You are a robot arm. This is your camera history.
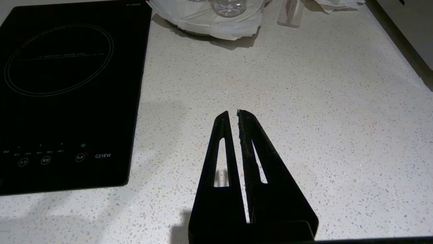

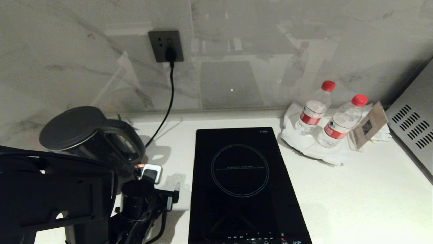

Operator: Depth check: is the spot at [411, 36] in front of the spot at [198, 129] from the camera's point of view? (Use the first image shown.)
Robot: no
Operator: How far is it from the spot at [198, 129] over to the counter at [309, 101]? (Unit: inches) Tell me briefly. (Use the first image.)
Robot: roughly 6.8 inches
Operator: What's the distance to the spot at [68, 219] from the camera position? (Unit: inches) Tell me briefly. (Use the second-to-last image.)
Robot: Estimated at 10.4 inches.
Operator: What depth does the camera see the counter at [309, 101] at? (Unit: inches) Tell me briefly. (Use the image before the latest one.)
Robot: The camera is 13.5 inches from the counter at [309, 101].
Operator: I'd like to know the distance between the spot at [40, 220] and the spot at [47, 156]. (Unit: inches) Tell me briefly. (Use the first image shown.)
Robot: roughly 3.2 inches
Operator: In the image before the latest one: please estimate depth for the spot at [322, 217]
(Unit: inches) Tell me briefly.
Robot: The depth is 10.0 inches.
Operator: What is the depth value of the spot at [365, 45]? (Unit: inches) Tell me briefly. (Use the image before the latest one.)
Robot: It's roughly 15.9 inches from the lens.
